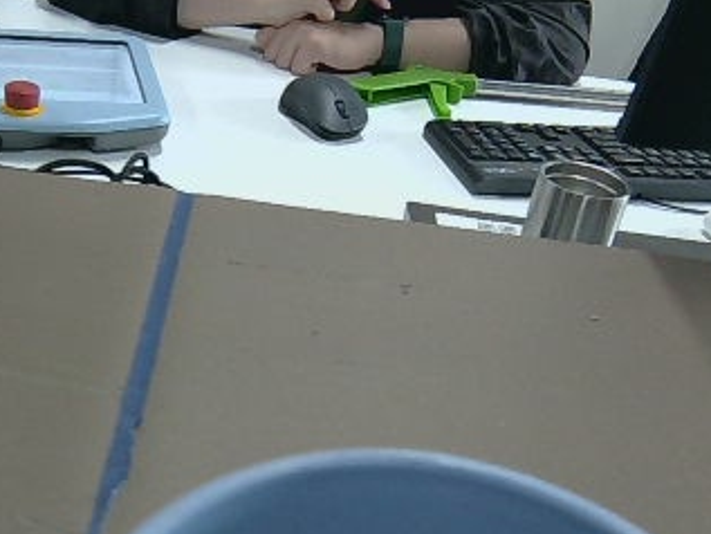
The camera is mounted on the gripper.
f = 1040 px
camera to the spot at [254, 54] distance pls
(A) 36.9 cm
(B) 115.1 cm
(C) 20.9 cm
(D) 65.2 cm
B
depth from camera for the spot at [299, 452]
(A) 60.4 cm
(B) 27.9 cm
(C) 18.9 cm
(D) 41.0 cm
D
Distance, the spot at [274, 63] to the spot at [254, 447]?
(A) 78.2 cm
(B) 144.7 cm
A
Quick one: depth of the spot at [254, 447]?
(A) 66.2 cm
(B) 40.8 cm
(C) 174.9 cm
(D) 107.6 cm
B
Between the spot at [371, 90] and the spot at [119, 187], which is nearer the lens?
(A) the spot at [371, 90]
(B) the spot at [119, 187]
B
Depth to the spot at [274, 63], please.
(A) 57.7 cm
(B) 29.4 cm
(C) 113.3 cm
C
